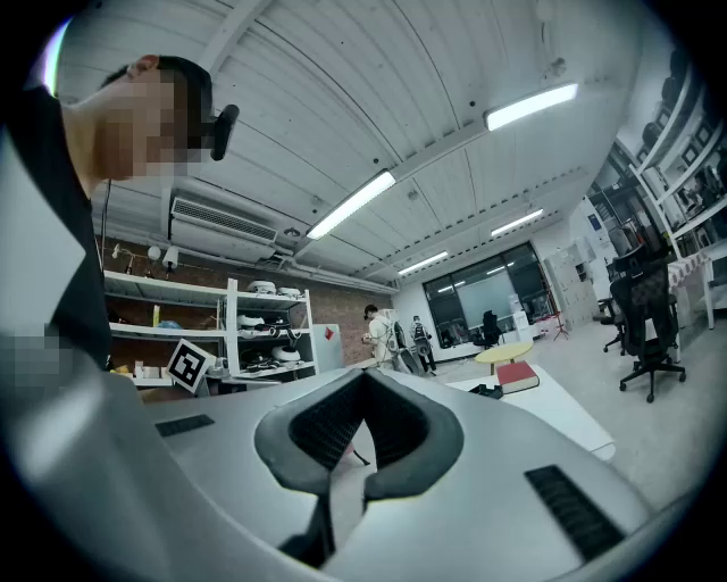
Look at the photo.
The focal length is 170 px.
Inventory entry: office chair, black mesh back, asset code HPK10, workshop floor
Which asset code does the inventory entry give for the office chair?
The office chair's asset code is HPK10.
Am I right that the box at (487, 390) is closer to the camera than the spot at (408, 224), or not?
yes
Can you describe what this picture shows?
A fisheye view past a gripper's dark, ridged jaws shows a white-ceilinged workshop with a person close by on the left, two people in the background, shelves of equipment, a yellow table and black office chairs.
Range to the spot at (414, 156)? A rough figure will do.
The camera is 162 cm from the spot at (414, 156).
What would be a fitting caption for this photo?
A gripper's-eye view of a bright workshop with shelves, chairs and people.
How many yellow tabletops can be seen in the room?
There is one yellow tabletop.
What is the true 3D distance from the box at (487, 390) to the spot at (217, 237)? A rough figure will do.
They're about 279 cm apart.
